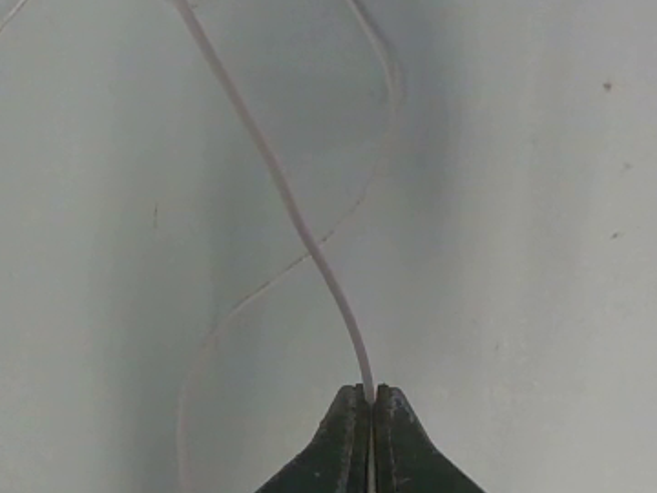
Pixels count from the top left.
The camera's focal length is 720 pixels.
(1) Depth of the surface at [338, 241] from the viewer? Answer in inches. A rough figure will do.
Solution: I'd say 10 in.
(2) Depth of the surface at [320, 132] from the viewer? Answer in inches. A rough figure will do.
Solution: I'd say 10 in.
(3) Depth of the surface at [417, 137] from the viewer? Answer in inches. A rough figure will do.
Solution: I'd say 10 in.
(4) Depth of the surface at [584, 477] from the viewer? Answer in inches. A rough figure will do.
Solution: I'd say 10 in.
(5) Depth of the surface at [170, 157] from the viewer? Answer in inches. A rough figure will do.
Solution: I'd say 10 in.
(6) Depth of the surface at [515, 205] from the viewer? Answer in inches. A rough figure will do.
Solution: I'd say 10 in.
